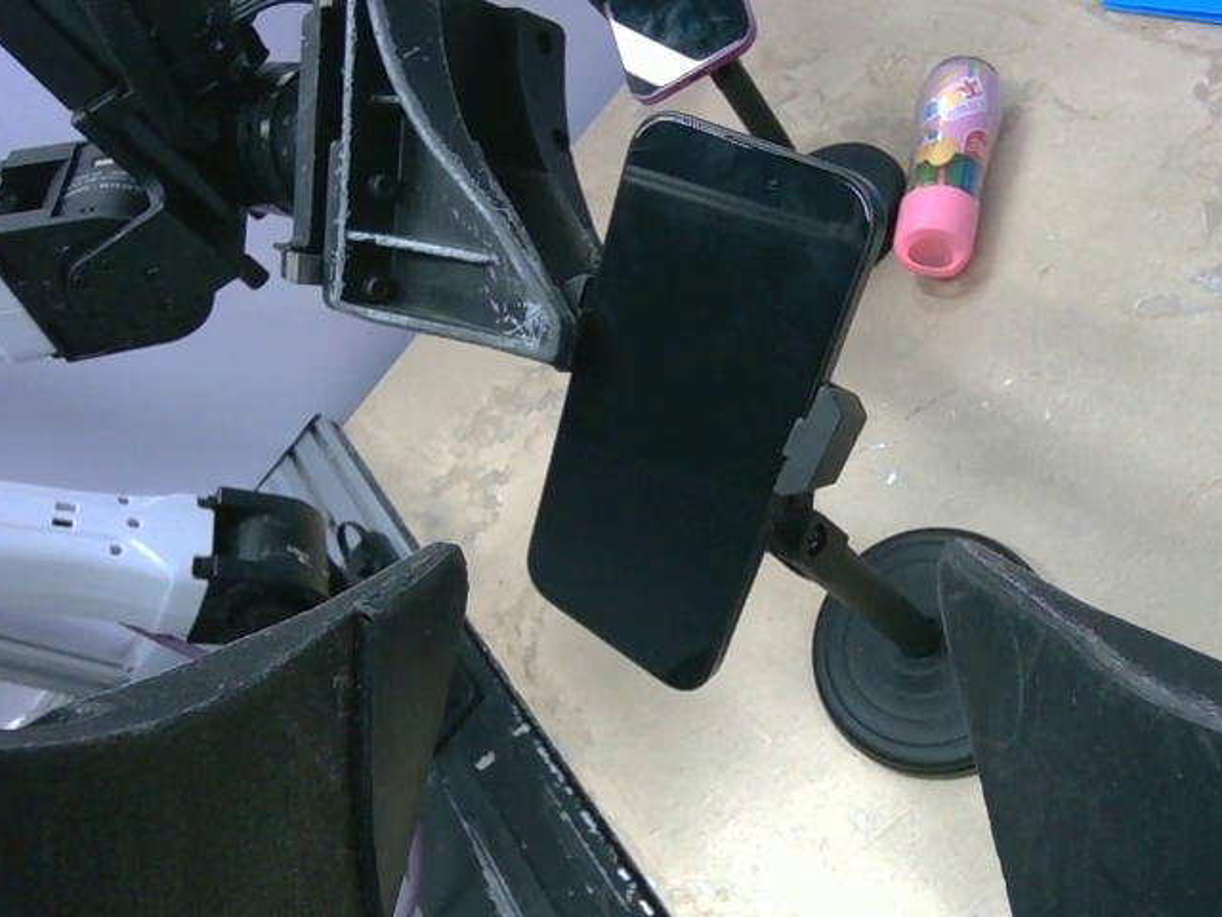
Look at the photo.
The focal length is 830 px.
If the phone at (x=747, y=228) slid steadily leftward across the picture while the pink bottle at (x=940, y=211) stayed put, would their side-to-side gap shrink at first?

no

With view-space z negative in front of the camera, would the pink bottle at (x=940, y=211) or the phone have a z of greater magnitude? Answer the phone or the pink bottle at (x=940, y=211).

the pink bottle

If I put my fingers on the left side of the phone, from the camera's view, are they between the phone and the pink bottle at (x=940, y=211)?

no

